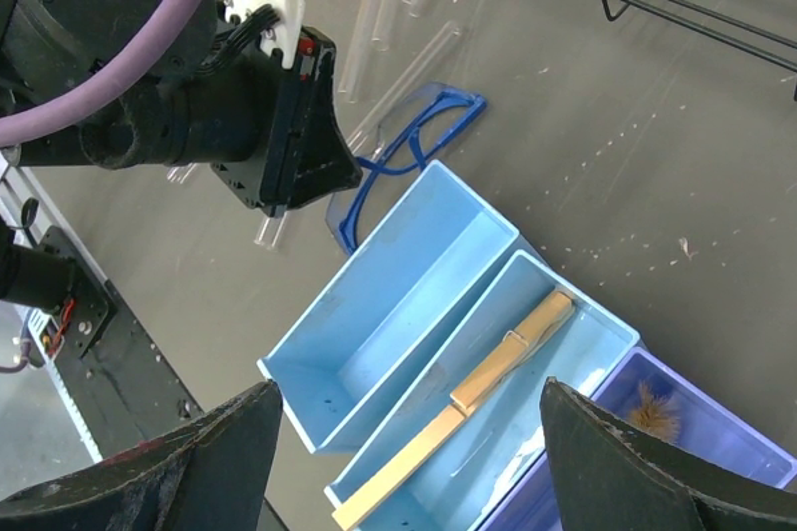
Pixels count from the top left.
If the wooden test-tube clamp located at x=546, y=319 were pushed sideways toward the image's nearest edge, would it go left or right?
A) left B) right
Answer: B
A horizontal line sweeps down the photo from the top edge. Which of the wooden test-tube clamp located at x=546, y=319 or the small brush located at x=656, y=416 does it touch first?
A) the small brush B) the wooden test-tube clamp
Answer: B
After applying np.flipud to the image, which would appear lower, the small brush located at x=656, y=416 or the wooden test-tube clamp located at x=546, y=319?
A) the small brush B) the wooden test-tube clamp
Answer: B
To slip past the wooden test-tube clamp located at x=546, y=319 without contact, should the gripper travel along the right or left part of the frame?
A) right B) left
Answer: B
